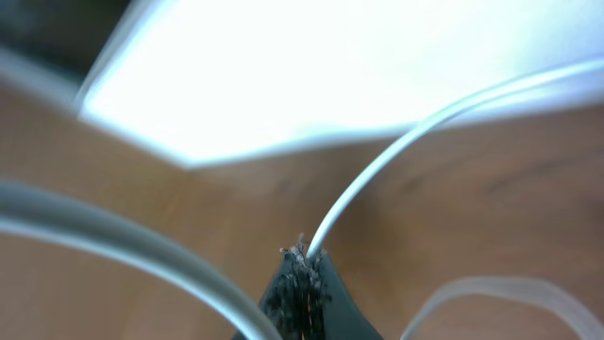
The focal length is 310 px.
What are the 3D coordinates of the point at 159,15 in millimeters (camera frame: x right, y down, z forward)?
(-188, -205, 408)

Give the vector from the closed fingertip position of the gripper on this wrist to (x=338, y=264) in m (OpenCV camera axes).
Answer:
(0.061, 0.113, 0.376)

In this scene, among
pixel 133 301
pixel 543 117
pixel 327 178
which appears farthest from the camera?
pixel 133 301

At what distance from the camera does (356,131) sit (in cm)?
55.0

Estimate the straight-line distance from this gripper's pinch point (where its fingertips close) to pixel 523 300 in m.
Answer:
0.320

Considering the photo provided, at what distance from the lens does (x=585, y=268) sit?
0.281 meters

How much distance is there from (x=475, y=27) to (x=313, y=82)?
215 mm

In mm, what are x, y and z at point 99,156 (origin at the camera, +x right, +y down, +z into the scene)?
(-575, -35, 876)

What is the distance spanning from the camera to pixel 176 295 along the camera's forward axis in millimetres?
768

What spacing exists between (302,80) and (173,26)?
0.192 meters

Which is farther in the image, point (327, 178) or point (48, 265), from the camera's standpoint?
point (48, 265)

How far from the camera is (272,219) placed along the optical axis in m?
0.627

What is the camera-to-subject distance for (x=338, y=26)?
0.340m

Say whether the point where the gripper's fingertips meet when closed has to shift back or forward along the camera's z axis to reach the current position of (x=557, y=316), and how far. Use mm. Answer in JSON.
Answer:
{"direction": "forward", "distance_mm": 186}

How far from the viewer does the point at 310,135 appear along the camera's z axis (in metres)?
0.622

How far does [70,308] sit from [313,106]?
0.856 meters

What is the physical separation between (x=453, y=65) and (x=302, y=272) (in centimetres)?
34.8

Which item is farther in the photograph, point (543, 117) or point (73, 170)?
point (73, 170)

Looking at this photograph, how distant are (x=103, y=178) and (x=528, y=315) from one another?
98.9 centimetres

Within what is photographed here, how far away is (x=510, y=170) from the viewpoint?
35.8 centimetres

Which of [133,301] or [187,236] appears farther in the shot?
[133,301]

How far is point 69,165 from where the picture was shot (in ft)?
2.713

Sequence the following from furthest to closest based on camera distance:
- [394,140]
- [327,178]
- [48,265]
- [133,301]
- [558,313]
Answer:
[133,301], [48,265], [327,178], [394,140], [558,313]

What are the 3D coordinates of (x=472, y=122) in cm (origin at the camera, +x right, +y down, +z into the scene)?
(23.5, -6.3, 41.3)

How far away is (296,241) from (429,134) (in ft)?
0.934

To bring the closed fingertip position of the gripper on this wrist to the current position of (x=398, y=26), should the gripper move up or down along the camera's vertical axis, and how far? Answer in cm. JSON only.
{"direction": "up", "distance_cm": 18.3}

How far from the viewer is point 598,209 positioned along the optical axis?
0.291m
